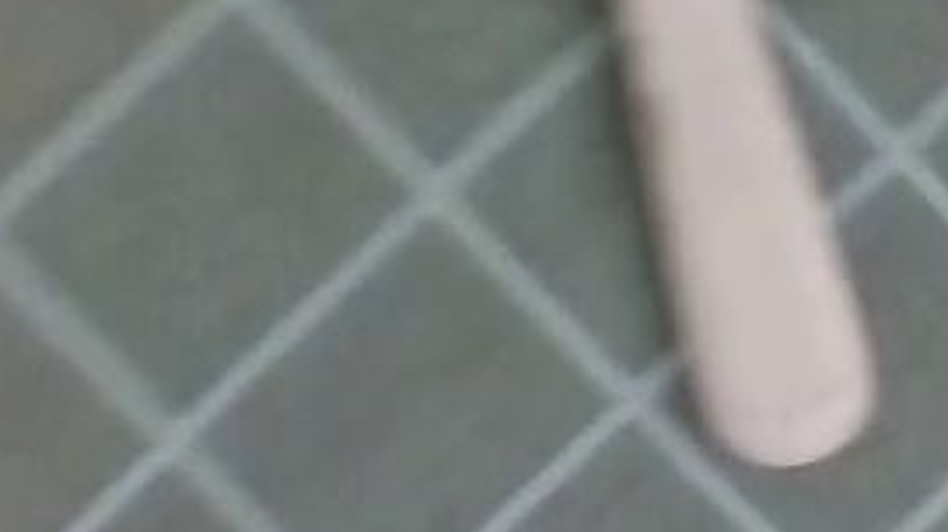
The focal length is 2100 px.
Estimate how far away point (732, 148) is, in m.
0.285
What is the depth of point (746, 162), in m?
0.285
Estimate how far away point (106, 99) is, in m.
0.298
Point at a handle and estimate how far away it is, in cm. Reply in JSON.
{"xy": [753, 257], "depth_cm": 28.7}
